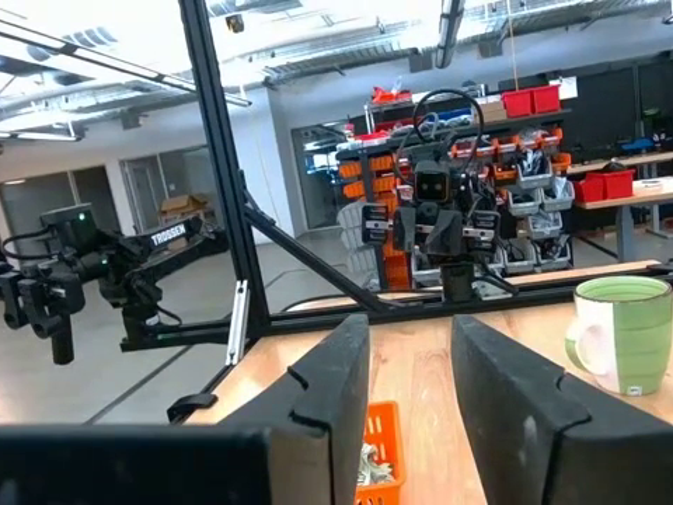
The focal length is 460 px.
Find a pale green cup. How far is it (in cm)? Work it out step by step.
Pixel: (619, 342)
Opposite edges: (567, 335), (672, 335)
Size in the image = 672 − 567 = 105 px
True size ≈ 9.7 cm
Distance from the camera = focal length × true size ÷ size in the image = 460 × 9.7 ÷ 105 = 42.5 cm
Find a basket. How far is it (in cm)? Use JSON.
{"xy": [382, 422], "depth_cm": 40.4}
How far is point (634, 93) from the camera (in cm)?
409.6
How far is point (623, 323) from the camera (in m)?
0.424
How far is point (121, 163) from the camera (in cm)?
496.7
